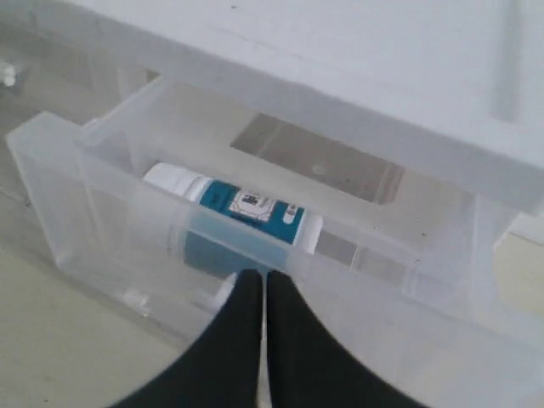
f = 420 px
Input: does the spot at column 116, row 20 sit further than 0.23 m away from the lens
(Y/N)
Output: N
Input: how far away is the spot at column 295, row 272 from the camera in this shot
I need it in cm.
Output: 22.3 cm
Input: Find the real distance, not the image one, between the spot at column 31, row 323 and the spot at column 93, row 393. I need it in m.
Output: 0.074 m
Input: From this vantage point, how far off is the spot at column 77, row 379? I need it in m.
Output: 0.289 m
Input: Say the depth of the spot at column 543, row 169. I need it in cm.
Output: 13.3 cm
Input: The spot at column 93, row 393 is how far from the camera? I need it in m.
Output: 0.284 m
